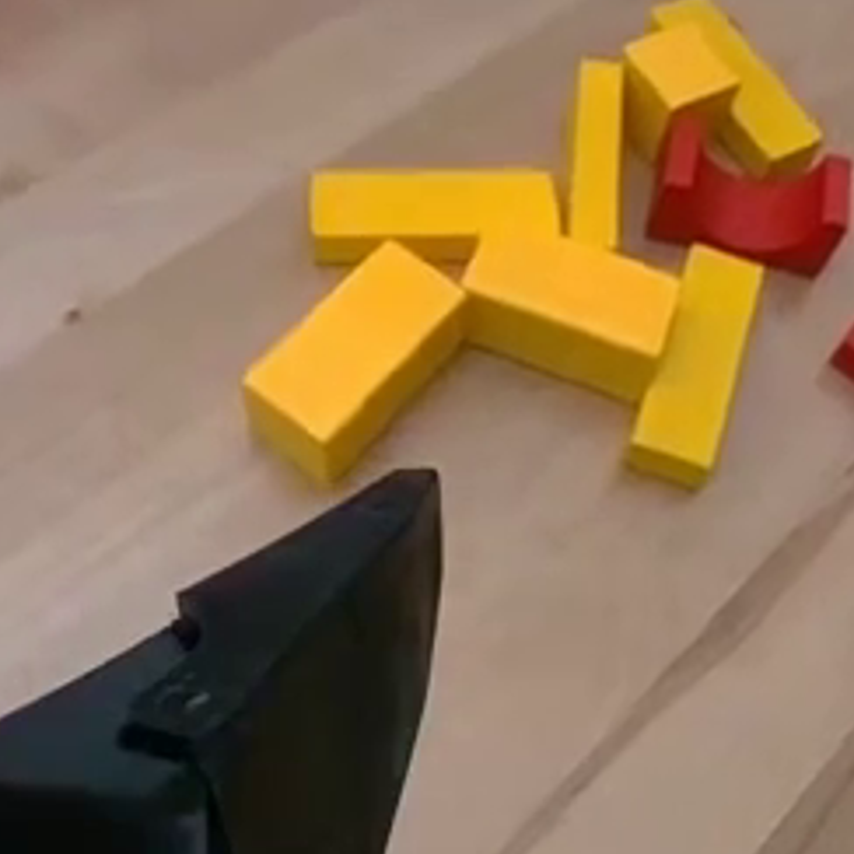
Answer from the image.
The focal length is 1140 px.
Query: From this view, does the yellow block at (358, 358) appear wider than 8 centimetres? Reply YES or NO.
Result: NO
Query: If the yellow block at (358, 358) were picked up and set down at the red arch block at (778, 222), which way would it have moved across the image: left or right?
Result: Right
Query: In screen terms, is the red arch block at (778, 222) up or down from the yellow block at (358, 358)?
Result: Up
